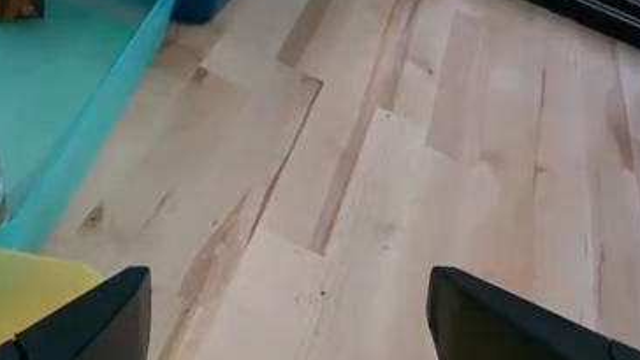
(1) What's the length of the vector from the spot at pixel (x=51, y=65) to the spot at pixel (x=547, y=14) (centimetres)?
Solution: 51.7 centimetres.
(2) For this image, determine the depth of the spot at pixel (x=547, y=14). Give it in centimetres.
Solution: 64.8 centimetres.
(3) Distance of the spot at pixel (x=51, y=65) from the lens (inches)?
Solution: 14.3 inches.
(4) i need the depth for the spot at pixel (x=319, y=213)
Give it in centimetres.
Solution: 36.2 centimetres.
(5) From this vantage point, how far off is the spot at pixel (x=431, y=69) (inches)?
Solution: 20.0 inches.
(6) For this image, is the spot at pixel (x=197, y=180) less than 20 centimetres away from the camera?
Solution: No.
